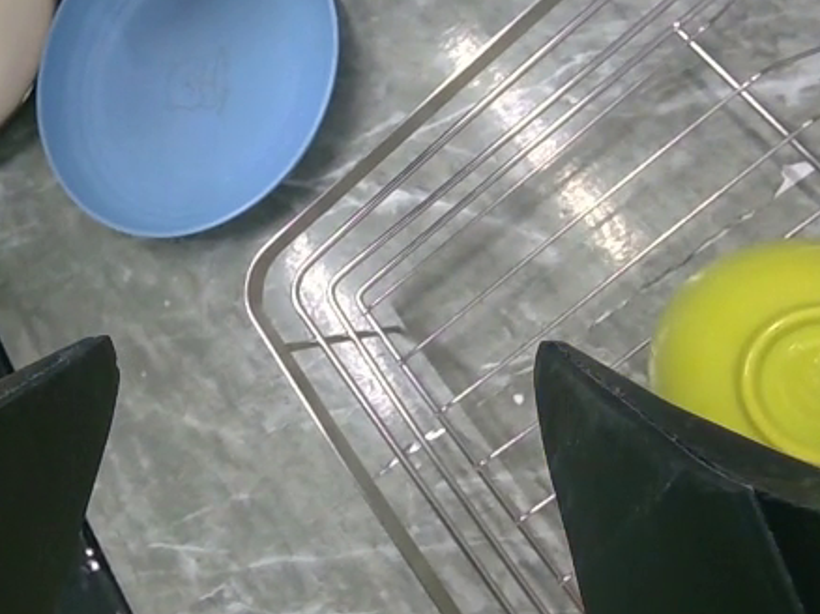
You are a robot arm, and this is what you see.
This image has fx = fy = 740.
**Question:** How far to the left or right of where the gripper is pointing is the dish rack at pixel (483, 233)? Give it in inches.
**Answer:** right: 2.9in

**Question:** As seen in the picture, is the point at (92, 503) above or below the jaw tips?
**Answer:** below

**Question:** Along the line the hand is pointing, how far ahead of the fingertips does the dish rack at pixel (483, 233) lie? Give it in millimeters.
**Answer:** 171mm

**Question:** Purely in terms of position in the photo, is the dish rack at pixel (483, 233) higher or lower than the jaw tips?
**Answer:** higher

